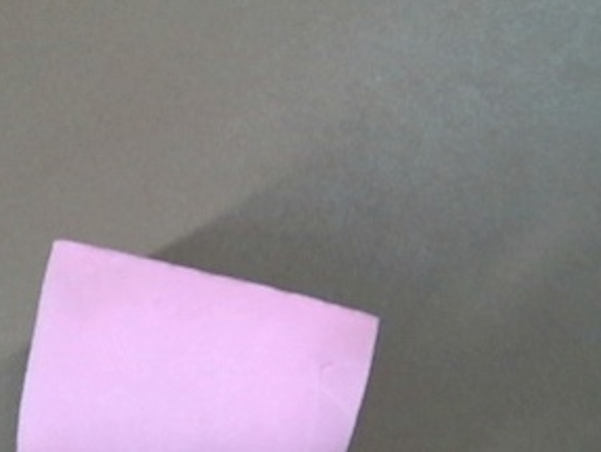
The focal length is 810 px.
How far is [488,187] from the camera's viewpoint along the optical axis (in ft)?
0.735

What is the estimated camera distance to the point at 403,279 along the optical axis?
0.219 m

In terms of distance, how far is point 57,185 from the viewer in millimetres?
211

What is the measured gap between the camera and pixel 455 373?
0.218 meters

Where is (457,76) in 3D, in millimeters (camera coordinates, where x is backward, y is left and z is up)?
(-226, -42, 41)

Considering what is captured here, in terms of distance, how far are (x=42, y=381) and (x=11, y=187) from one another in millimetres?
86

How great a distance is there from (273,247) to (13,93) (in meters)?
0.081

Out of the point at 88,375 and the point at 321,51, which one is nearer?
the point at 88,375

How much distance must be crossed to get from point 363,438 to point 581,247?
0.077m

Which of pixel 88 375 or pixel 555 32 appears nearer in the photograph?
pixel 88 375

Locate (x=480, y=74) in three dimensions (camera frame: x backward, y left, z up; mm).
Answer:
(-227, -48, 41)

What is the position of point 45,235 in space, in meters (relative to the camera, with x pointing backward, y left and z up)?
(-0.210, 0.068, -0.002)

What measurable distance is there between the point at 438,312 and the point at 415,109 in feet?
0.180

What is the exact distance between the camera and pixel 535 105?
0.747 ft

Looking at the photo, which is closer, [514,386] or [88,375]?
[88,375]

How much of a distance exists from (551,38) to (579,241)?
5.6cm

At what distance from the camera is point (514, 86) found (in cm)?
22.8

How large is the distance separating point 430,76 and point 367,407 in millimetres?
90

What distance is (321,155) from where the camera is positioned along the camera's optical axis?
0.722ft

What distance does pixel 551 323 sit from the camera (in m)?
0.222

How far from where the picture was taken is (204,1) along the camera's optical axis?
0.221 meters
